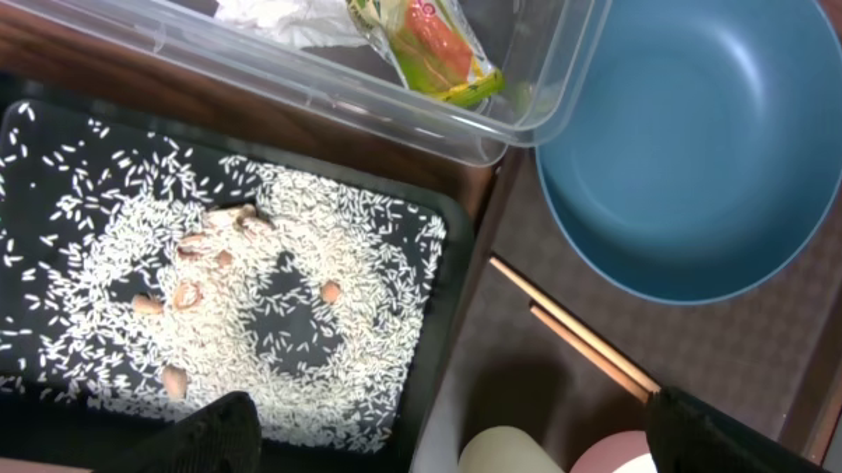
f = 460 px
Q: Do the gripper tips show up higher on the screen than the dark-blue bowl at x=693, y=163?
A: Nope.
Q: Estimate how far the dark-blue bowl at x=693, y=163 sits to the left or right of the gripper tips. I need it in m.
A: 0.168 meters to the right.
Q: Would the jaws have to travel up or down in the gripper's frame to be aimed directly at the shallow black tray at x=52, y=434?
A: Down.
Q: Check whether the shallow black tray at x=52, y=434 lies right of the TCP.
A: Nope.
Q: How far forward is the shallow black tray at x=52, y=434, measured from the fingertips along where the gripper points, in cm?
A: 11.1 centimeters.
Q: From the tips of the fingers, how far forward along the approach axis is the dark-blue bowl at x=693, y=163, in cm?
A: 23.6 centimeters.
